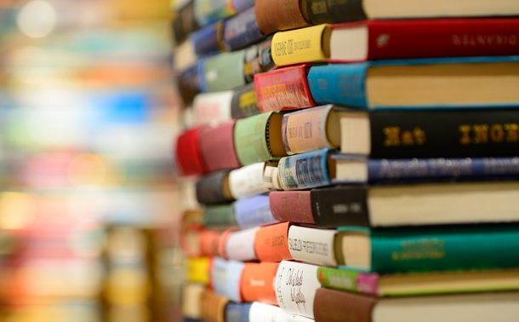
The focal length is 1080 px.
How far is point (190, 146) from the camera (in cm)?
141.4
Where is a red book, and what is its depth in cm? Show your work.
Position in the image: (283, 89)
Edge pixels: (256, 92), (307, 86)
Apparent size = sqrt((307 - 256)^2 + (92 - 86)^2) = 51 px
Actual size: about 5.4 cm
Distance from the camera = focal length * actual size / apparent size = 1080 * 5.4 / 51 = 114.4 cm
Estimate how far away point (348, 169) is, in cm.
101.2
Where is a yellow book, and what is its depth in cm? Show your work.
Position in the image: (301, 45)
Edge pixels: (270, 51), (329, 39)
Apparent size = sqrt((329 - 270)^2 + (51 - 39)^2) = 60 px
Actual size: about 6.0 cm
Distance from the camera = focal length * actual size / apparent size = 1080 * 6.0 / 60 = 108.0 cm
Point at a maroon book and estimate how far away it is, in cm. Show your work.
Position in the image: (219, 147)
Edge pixels: (218, 125), (220, 169)
Apparent size = sqrt((220 - 218)^2 + (169 - 125)^2) = 44 px
Actual size: about 5.4 cm
Distance from the camera = focal length * actual size / apparent size = 1080 * 5.4 / 44 = 132.5 cm
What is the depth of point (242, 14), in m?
1.248
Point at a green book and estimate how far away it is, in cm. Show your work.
Position in the image: (259, 138)
Edge pixels: (238, 160), (282, 114)
Apparent size = sqrt((282 - 238)^2 + (160 - 114)^2) = 64 px
Actual size: about 6.9 cm
Distance from the camera = focal length * actual size / apparent size = 1080 * 6.9 / 64 = 116.4 cm
